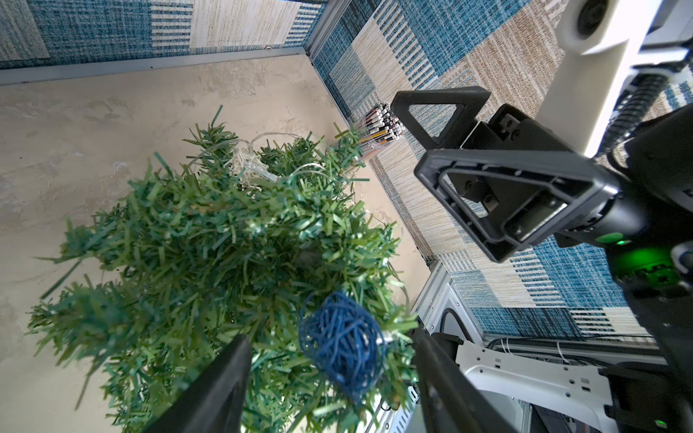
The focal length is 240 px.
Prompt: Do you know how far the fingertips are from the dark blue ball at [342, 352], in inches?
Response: Looks like 0.2 in.

